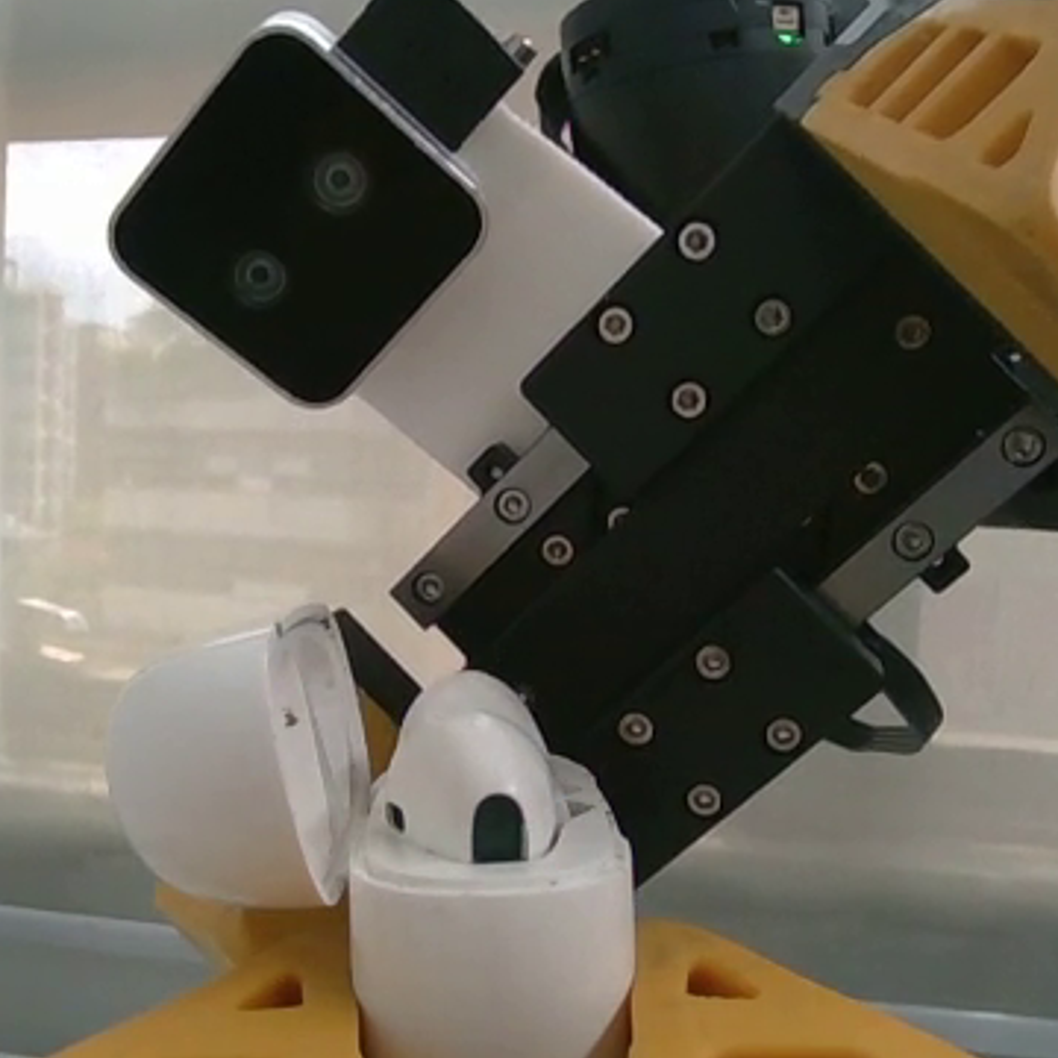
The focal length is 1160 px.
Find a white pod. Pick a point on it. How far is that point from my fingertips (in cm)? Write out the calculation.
Where the fingertips would meet: pixel (496, 995), depth ≈ 9.3 cm
White pod: pixel (495, 968), depth ≈ 7.3 cm
Ahead = object depth − fingertip depth = 7.3 − 9.3 = -2.0 cm
Right of the fingertips ≈ 0.0 cm
Down from the fingertips ≈ -0.9 cm
Distance = √(ahead² + right² + down²) = √((-2.0)² + 0.0² + (-0.9)²) = 2.2 cm
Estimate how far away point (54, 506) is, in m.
0.882
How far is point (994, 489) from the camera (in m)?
0.162
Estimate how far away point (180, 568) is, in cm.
87.4
